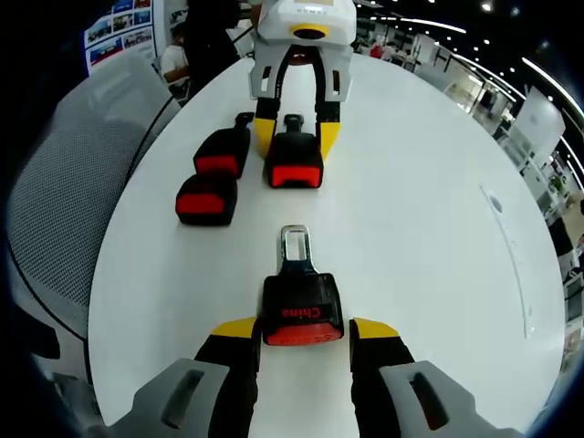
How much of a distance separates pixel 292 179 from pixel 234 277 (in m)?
0.098

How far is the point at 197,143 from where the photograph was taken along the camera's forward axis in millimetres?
224

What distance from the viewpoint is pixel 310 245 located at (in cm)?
15.8

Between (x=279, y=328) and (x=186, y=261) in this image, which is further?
(x=186, y=261)

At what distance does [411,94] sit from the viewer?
1.513 ft

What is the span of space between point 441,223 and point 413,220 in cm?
4.5

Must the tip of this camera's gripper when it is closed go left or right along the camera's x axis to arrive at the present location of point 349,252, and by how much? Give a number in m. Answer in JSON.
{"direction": "right", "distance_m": 0.039}

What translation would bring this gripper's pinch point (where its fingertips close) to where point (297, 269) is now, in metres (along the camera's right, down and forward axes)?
(-0.005, -0.030, 0.014)

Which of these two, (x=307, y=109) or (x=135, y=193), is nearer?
(x=135, y=193)

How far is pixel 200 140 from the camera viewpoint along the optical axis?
227 millimetres

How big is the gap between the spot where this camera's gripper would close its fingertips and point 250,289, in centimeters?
4.4

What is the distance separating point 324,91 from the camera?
0.160 metres

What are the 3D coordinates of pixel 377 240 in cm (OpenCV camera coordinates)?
(7.1, 1.2, 16.5)

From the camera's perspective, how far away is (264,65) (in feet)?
0.446

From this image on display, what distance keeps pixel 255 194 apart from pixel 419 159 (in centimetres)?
24.6

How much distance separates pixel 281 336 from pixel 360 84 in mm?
587

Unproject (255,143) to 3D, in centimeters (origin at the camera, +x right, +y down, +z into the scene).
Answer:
(-5.5, -10.4, 22.3)

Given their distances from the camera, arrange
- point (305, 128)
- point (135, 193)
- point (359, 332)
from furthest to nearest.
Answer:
point (305, 128) > point (135, 193) > point (359, 332)

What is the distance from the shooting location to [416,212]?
0.187 metres

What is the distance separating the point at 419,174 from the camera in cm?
22.2

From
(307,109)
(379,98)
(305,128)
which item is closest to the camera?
(305,128)

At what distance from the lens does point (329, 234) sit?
0.165 metres

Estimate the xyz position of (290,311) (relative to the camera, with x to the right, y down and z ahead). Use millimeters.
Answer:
(-5, 49, 104)

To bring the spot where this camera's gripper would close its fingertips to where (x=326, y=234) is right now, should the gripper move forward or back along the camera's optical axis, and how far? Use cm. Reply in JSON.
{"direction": "forward", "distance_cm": 4.0}

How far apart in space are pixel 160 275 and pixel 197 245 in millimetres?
45

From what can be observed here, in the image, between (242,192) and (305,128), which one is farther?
(305,128)

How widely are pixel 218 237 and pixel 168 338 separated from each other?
0.323ft
